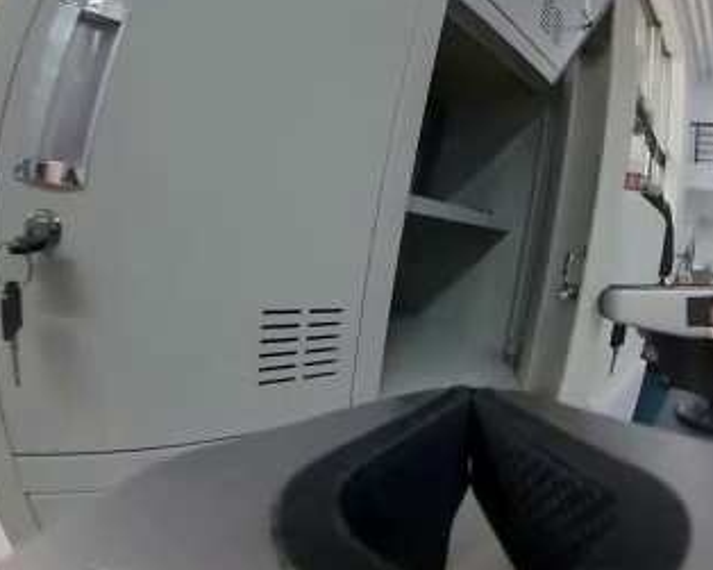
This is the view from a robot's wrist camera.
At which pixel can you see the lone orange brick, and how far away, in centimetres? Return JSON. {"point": null, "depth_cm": null}
Report the depth value at the spot at pixel [695, 198]. Give it in centimetres. Return JSON. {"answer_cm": 335.1}
From the camera's point of view, which is nearer: the spot at pixel [668, 112] or the spot at pixel [561, 42]? Return JSON. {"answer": "spot at pixel [561, 42]"}
Any closed locker in view? Return JSON. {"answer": true}
